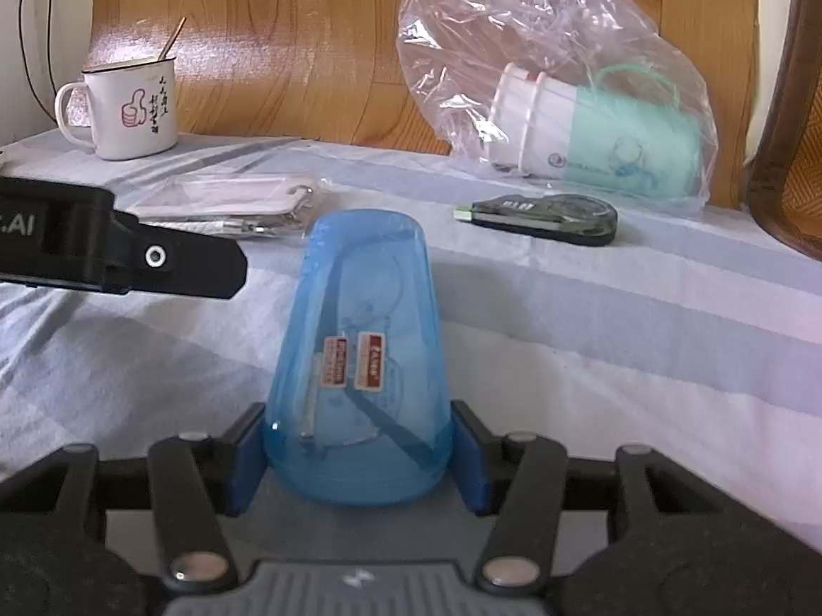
Jaw opening for the translucent blue case at x=358, y=360?
A: 89 mm B: 130 mm C: 61 mm D: 41 mm
Answer:
D
Say the depth of the striped cloth at x=614, y=333.
A: 113 mm B: 198 mm
Answer:
B
